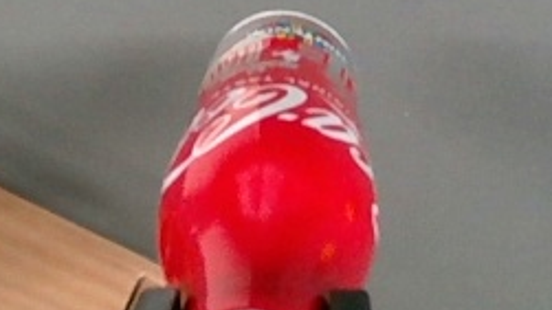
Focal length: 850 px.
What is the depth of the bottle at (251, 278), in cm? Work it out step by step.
Real size ≈ 4.3 cm
Edges: (166, 278), (366, 278)
Size in pixels = 366 − 166 = 200 px
Depth = focal length × real size ÷ size in pixels = 850 × 4.3 ÷ 200 = 18.3 cm
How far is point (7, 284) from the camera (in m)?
0.41
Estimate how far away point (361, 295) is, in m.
0.14
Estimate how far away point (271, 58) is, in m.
0.24
